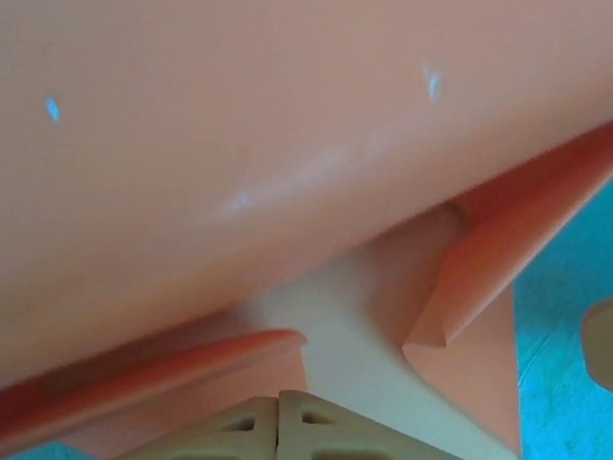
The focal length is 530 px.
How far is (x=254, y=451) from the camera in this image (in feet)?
0.232

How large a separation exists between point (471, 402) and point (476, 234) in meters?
0.043

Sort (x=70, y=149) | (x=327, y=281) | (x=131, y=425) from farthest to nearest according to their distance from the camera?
(x=327, y=281) > (x=131, y=425) > (x=70, y=149)

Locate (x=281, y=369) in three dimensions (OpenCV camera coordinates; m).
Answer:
(-0.006, 0.033, 0.124)

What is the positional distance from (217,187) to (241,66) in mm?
14

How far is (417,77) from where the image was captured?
6.9 cm

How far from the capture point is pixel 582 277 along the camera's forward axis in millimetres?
161

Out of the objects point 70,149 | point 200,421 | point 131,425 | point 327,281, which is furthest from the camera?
point 327,281

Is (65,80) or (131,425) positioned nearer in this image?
(65,80)

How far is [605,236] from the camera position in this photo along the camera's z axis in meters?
0.168

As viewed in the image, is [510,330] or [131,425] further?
[510,330]

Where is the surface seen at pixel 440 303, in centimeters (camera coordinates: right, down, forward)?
(3.3, 1.8, 13.4)

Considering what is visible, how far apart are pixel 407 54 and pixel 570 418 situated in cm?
12.3

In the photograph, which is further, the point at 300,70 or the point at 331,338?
the point at 331,338

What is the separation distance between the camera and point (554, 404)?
0.147 meters

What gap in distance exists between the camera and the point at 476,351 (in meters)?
0.142

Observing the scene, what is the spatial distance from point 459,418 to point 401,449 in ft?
0.236

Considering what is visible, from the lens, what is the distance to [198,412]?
0.117 metres

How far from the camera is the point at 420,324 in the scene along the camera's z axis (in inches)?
5.38

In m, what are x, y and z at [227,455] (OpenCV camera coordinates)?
(-0.011, 0.031, 0.071)

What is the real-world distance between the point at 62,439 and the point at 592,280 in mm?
151

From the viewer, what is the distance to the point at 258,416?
8.2 centimetres

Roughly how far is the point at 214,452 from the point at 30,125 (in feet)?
0.158
